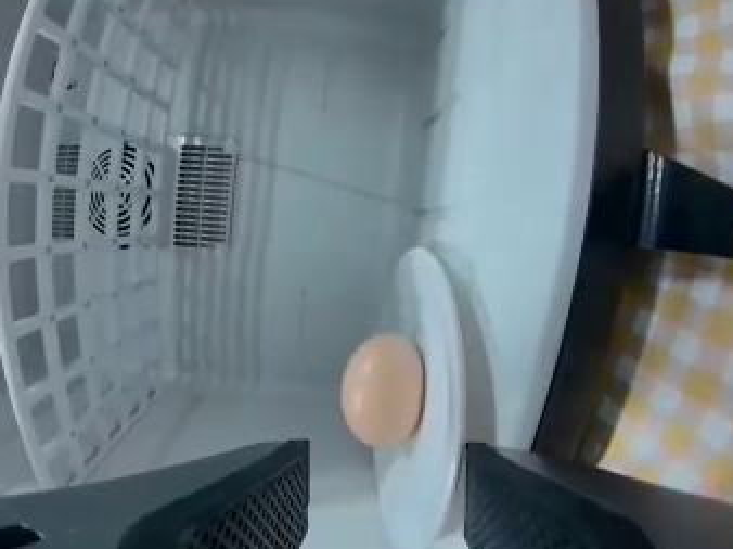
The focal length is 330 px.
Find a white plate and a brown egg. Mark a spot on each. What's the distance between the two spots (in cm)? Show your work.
White plate: pixel (436, 385), depth ≈ 12.7 cm
Brown egg: pixel (382, 389), depth ≈ 14.1 cm
Gap across the image ≈ 2.2 cm
Depth gap = 14.1 - 12.7 = 1.4 cm
Straight-line distance = sqrt(gap across the image^2 + depth gap^2) = sqrt(2.2^2 + 1.4^2) = 2.6 cm
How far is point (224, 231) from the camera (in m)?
0.265
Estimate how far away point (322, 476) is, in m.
0.195
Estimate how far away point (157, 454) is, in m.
0.181
